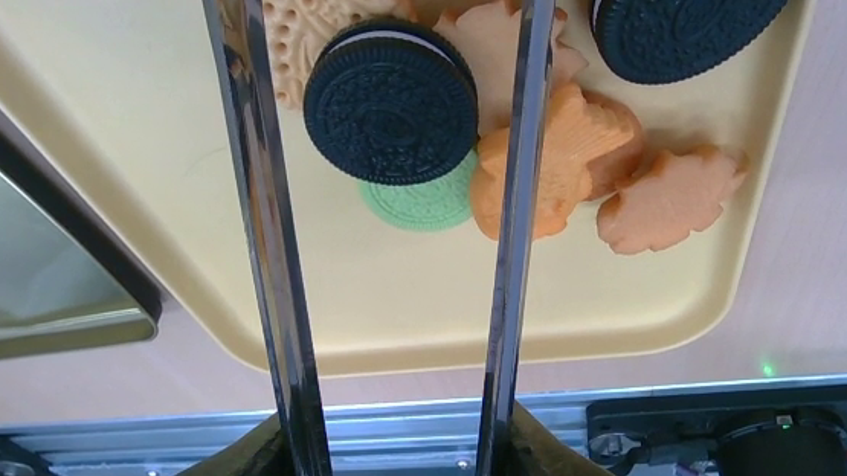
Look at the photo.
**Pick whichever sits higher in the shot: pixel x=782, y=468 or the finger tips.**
the finger tips

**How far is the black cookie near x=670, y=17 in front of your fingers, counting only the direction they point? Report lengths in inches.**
2.4

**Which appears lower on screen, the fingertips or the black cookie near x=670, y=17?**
the fingertips

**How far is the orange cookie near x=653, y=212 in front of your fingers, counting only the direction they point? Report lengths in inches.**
2.6

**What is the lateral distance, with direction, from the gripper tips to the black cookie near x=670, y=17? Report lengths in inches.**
2.4 right

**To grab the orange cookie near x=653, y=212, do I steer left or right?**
right

